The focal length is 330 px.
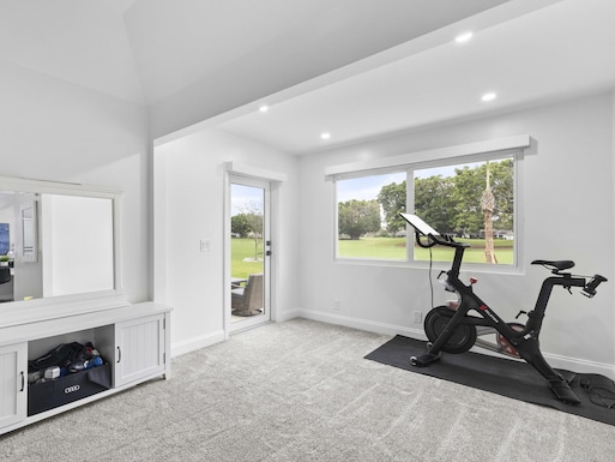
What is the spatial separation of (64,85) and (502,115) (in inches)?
156

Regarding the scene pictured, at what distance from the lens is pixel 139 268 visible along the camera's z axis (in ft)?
9.58

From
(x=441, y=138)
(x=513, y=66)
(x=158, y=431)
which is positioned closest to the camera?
(x=158, y=431)

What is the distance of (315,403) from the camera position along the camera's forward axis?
7.83 feet

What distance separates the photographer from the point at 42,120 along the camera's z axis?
2.31 metres

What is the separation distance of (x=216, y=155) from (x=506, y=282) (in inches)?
130

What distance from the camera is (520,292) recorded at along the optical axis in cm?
337

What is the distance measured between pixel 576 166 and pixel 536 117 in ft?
1.89

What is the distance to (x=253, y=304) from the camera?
436 centimetres

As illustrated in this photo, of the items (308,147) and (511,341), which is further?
(308,147)

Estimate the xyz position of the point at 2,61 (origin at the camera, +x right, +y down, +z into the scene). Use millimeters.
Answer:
(-2116, -1170, 2124)

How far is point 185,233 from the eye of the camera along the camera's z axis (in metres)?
3.34

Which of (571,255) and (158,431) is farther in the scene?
(571,255)

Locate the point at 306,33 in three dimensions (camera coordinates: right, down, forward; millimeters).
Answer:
(-17, -1098, 1855)

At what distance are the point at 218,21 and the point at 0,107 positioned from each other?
5.35ft

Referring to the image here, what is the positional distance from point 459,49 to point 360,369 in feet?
8.62

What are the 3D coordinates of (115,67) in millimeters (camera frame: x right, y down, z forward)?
(-1592, -1343, 2609)

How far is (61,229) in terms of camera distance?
2397mm

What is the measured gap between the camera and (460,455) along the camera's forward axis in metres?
1.91

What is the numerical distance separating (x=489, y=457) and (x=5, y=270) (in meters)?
3.27

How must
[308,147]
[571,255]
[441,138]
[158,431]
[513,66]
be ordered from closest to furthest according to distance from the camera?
1. [158,431]
2. [513,66]
3. [571,255]
4. [441,138]
5. [308,147]

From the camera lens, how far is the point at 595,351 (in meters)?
3.06

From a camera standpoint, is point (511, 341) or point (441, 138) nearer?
point (511, 341)
